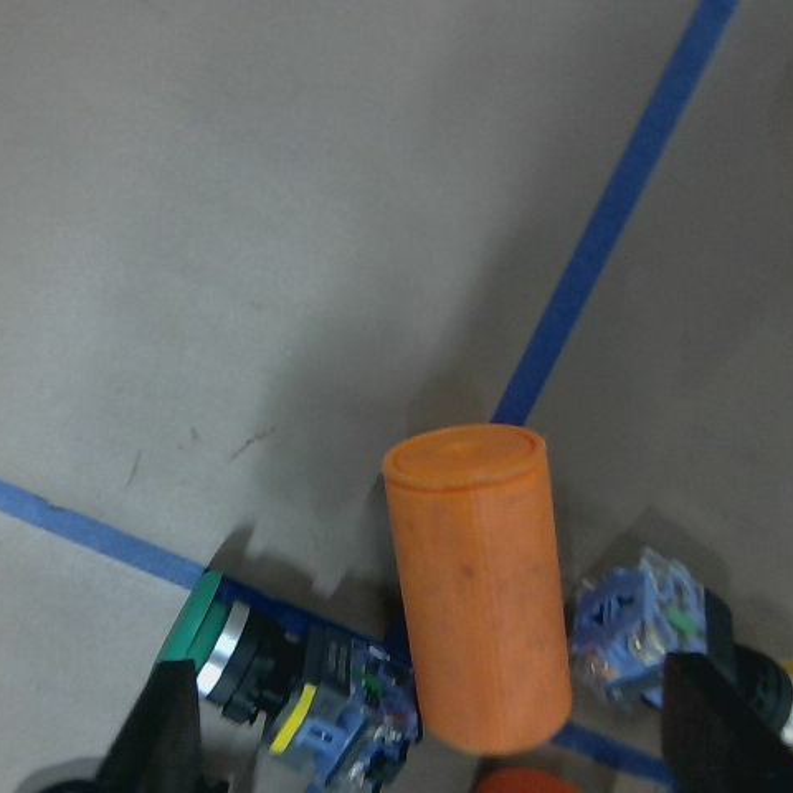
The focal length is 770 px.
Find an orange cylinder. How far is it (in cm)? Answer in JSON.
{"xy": [468, 488], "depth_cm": 19.7}
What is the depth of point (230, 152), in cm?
22.1
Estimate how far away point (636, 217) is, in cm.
22.4
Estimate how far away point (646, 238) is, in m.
0.23
